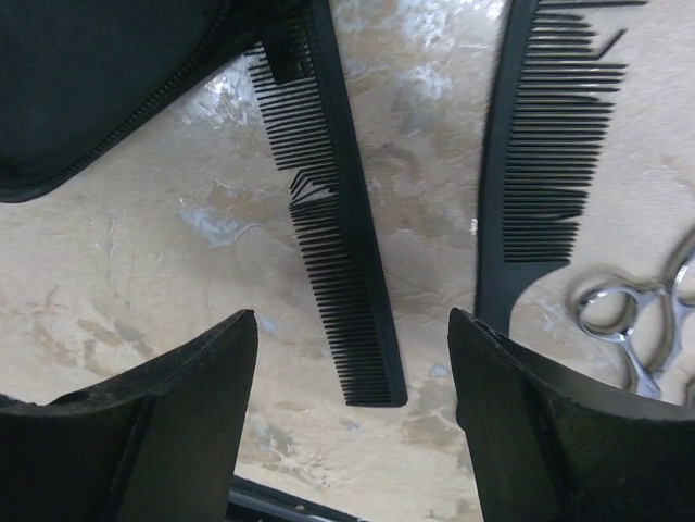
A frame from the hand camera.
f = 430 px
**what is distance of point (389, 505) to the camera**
Point (389, 505) sits about 10 in away.

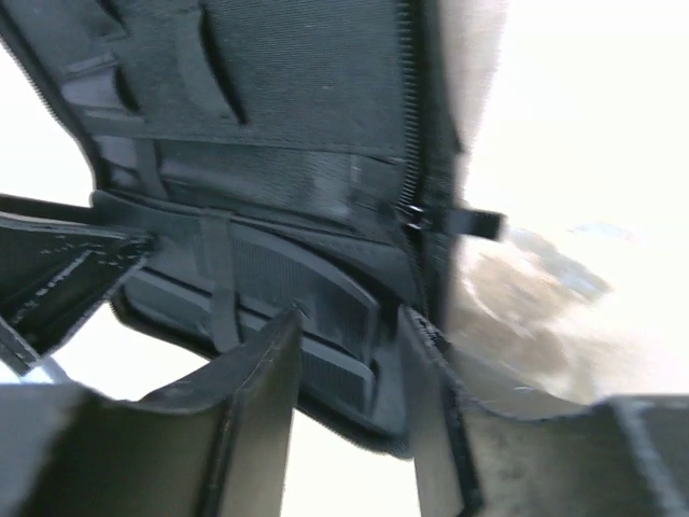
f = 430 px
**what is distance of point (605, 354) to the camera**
Point (605, 354) sits about 5 in away.

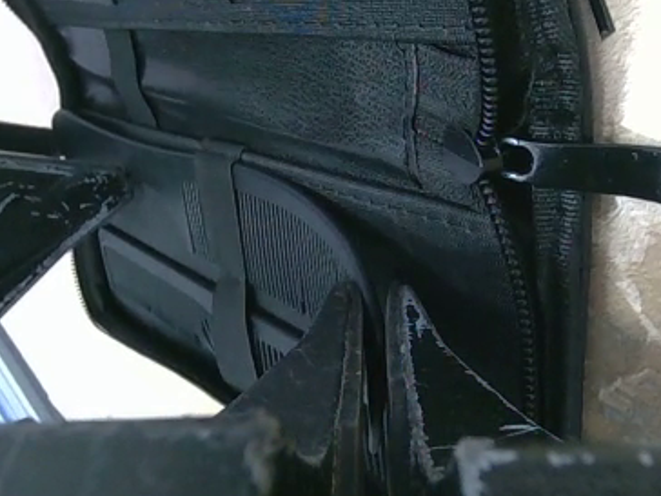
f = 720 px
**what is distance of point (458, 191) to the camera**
Point (458, 191) sits about 5 in away.

